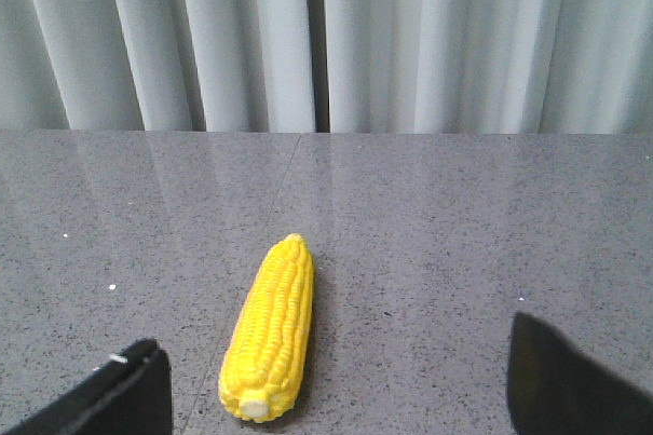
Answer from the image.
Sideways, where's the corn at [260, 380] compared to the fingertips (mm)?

45 millimeters to the left

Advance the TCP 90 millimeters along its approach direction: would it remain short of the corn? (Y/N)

Y

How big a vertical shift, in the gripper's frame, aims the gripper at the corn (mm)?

117 millimeters down

